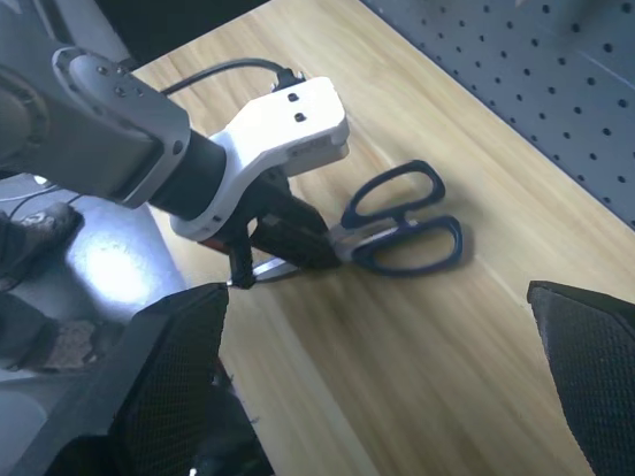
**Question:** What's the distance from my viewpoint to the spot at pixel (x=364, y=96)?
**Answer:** 419 mm.

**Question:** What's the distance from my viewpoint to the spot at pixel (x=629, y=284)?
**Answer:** 288 mm.

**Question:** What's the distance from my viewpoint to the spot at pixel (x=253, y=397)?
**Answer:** 299 mm.

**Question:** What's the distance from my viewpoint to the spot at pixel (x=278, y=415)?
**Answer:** 289 mm.

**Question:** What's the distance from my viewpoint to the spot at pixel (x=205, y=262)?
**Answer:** 358 mm.

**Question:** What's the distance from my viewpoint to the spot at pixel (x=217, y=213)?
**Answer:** 246 mm.

